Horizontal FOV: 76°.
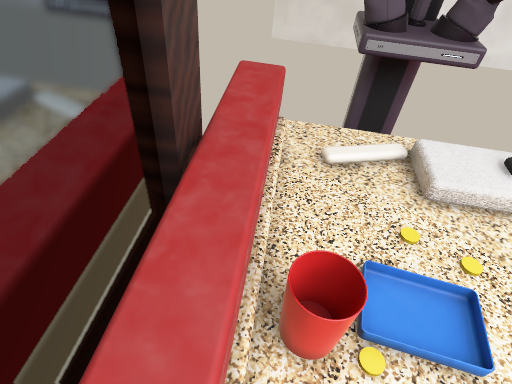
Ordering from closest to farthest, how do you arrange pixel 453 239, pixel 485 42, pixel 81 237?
pixel 81 237 → pixel 453 239 → pixel 485 42

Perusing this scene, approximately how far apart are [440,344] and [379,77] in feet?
4.530

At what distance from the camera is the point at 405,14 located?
120.2 cm

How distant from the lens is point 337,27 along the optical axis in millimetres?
3845

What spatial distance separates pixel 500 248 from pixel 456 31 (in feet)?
3.022

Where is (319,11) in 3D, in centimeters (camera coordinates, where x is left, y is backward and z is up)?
(-73.5, -376.1, 208.8)

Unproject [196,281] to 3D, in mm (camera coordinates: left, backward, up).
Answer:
(59, -324, -89)

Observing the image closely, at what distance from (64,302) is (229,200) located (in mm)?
203

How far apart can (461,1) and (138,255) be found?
54.36 inches

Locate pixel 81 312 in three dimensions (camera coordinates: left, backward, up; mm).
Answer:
(183, -341, -126)

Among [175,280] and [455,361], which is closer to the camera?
[175,280]

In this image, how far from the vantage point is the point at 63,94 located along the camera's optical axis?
10.26 inches

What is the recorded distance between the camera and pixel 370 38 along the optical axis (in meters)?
1.196

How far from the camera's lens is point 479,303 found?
50.7 cm

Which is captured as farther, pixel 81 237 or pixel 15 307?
pixel 81 237

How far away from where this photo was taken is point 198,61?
505mm

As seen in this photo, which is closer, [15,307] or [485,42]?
[15,307]

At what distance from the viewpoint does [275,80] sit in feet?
2.224

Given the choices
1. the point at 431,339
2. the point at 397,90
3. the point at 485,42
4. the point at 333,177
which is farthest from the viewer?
the point at 485,42

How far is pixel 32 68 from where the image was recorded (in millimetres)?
226

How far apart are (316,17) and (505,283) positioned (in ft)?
12.881

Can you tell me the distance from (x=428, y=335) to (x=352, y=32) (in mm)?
4072

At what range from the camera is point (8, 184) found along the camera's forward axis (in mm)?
221
